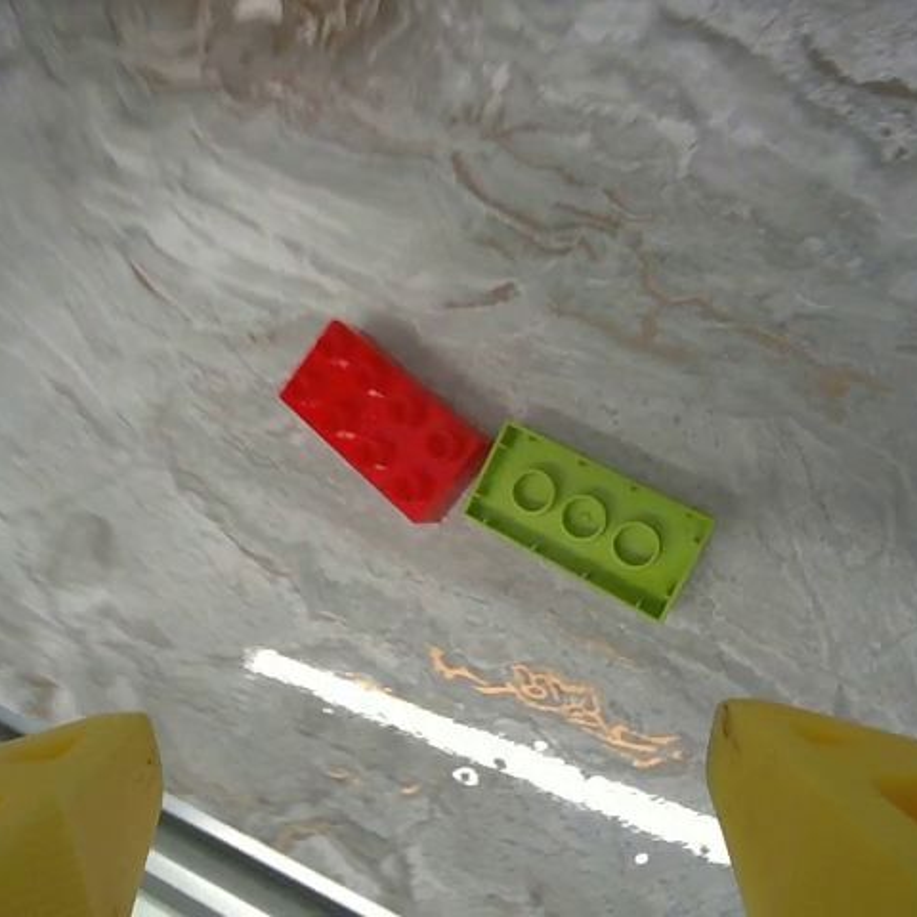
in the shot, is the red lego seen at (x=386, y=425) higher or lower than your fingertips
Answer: higher
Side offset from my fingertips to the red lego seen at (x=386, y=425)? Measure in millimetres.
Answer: 12 to the left
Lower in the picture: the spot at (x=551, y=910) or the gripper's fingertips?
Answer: the spot at (x=551, y=910)
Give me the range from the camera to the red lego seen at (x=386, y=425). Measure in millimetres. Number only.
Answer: 225
